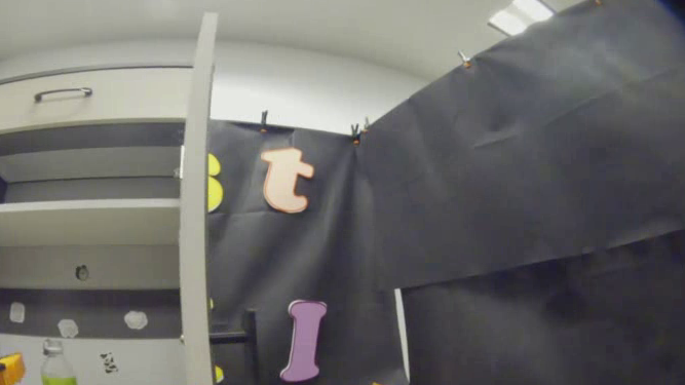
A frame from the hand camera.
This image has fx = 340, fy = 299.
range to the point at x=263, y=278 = 950mm
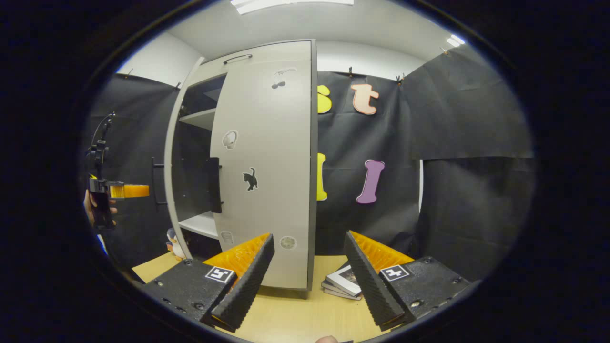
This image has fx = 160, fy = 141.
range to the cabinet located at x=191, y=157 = 496mm
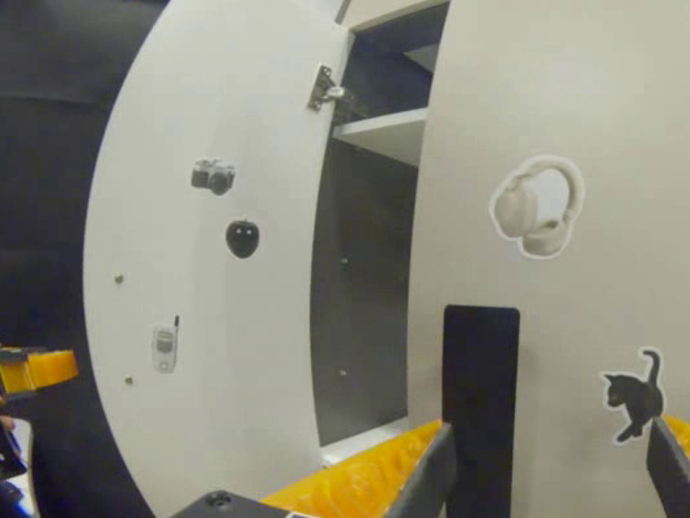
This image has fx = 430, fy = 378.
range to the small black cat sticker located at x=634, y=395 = 206mm
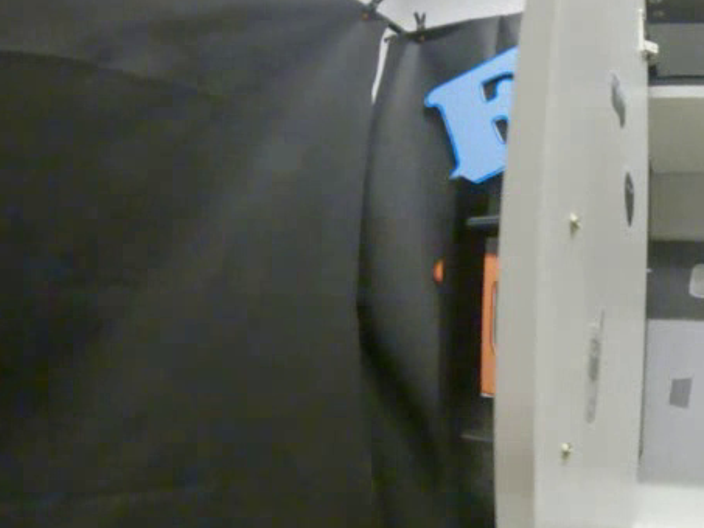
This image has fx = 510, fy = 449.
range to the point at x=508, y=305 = 144mm
